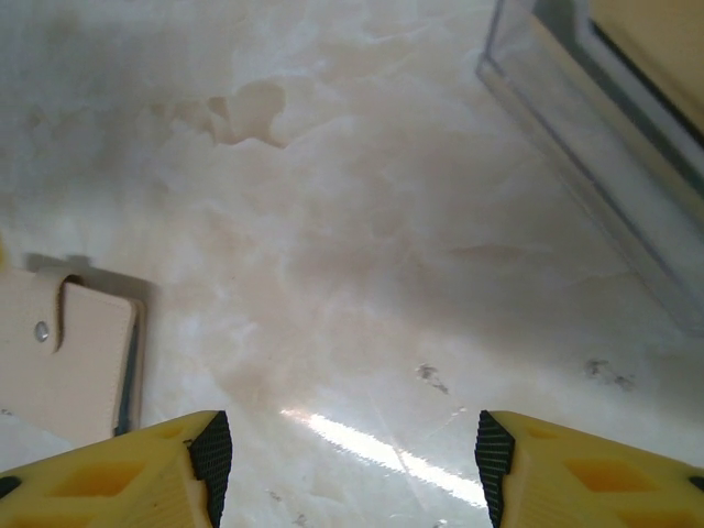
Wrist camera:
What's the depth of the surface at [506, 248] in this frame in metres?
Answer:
Around 0.139m
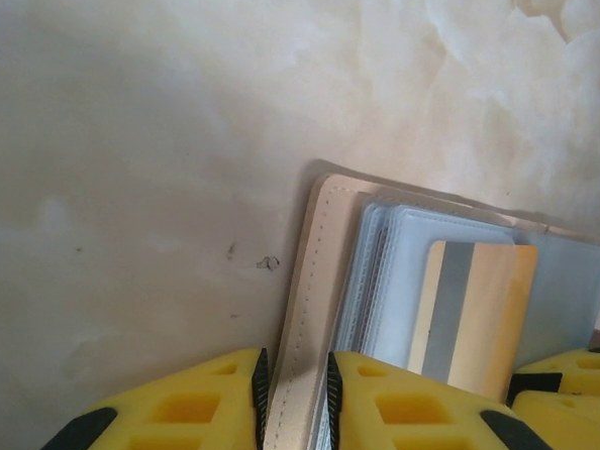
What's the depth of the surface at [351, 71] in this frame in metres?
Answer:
Around 0.095m
